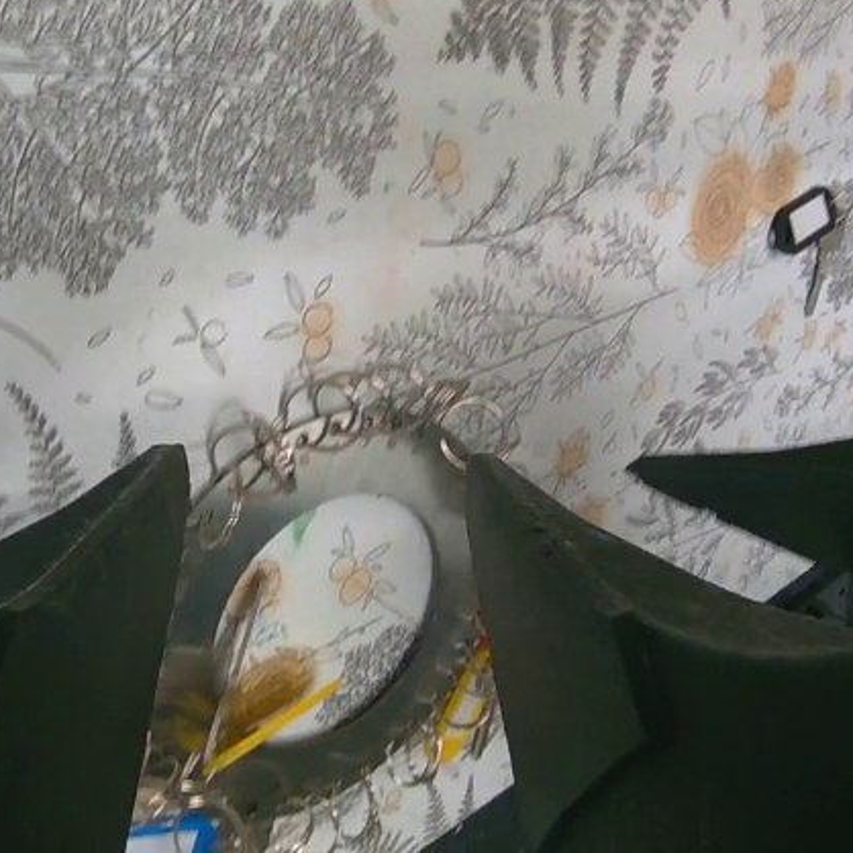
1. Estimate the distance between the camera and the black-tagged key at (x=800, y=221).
351 mm.
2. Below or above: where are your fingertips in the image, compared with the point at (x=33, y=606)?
Above.
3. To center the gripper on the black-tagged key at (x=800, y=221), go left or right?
Right!
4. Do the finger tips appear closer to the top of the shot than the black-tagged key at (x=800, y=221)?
No.
